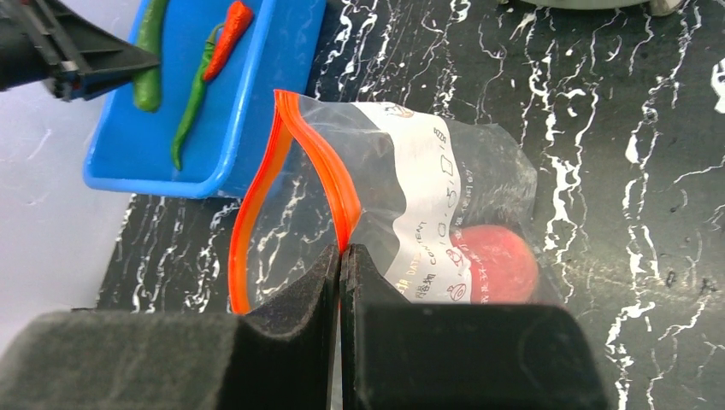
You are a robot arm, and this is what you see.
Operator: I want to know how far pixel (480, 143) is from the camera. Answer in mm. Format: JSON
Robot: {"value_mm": 381}
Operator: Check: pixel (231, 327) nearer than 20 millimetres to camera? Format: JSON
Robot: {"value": false}
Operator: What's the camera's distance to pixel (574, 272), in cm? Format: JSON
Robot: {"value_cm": 32.1}
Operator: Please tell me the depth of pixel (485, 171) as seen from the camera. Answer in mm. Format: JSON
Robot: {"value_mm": 363}
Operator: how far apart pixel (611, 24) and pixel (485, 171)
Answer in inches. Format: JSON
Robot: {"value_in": 7.5}
